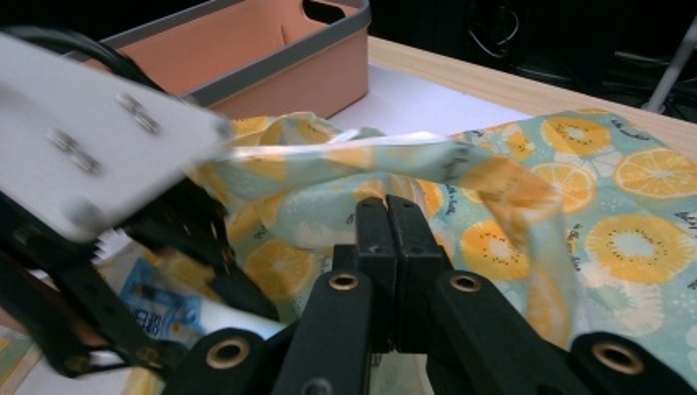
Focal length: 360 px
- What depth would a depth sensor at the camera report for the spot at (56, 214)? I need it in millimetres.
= 89
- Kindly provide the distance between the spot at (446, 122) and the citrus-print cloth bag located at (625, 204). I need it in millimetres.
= 159
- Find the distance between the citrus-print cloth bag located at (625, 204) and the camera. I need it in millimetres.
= 224
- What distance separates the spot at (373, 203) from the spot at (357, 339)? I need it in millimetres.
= 60
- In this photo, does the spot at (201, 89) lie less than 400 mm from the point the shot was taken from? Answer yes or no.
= Yes
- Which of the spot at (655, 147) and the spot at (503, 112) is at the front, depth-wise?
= spot at (655, 147)
